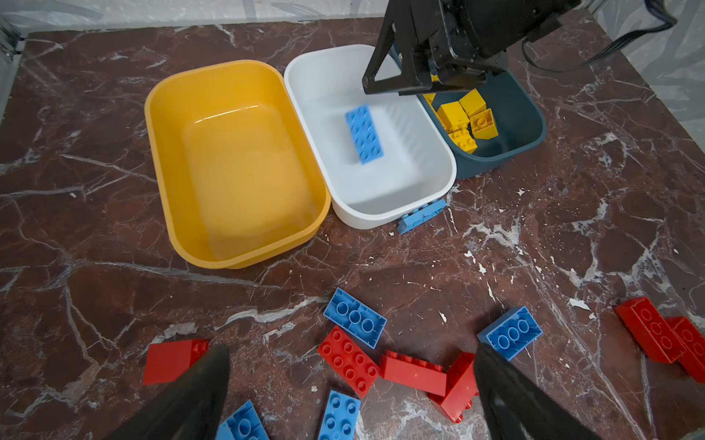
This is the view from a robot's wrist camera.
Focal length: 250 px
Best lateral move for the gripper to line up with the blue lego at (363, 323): right.
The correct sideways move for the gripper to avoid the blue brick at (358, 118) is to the left.
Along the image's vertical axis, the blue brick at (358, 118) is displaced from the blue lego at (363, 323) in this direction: up.
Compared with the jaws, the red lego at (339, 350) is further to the left in the image.
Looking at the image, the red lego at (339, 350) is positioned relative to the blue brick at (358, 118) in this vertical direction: down.
